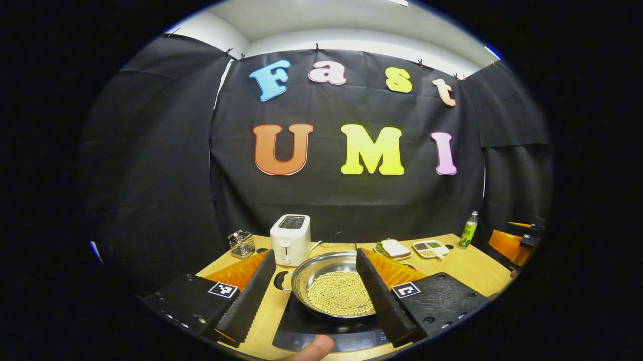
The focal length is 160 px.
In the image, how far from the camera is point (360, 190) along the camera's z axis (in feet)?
2.634

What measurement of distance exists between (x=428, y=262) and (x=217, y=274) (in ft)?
2.327

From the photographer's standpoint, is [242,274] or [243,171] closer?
[242,274]

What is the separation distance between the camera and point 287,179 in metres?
0.807

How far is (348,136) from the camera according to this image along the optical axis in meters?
0.802

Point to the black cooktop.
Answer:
(311, 333)

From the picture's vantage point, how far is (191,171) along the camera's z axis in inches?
25.05

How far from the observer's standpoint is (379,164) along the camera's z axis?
81.0 centimetres

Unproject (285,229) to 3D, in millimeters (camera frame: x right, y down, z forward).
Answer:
(-114, 173, 496)

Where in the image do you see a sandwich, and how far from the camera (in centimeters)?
(394, 248), 56.7 centimeters

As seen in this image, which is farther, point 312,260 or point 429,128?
point 429,128

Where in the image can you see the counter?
[477,265]

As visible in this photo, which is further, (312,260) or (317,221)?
(317,221)

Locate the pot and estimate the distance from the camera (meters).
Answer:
[334,291], 0.312 meters

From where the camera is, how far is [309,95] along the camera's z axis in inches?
31.24

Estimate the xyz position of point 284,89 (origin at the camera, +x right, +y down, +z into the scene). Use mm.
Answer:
(-211, -632, 789)

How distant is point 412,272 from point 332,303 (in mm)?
298

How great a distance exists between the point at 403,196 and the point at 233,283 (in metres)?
0.881

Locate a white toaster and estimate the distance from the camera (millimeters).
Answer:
(290,239), 474 millimeters

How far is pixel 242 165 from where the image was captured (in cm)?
78.3

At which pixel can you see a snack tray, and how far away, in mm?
(431,246), 565 mm

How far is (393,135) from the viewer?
787 millimetres

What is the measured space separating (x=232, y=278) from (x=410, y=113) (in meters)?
1.074
